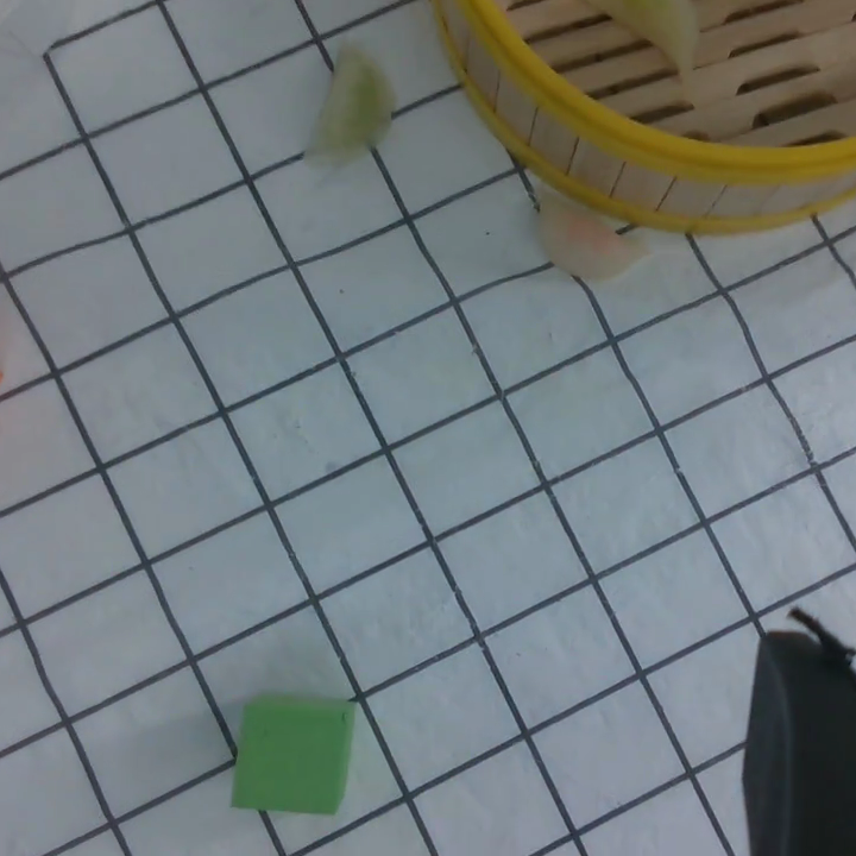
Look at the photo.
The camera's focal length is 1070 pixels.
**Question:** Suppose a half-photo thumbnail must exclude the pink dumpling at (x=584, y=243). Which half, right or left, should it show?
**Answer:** Left

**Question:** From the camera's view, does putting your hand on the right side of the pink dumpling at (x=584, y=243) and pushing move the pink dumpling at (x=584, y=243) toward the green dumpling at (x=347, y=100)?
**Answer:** Yes

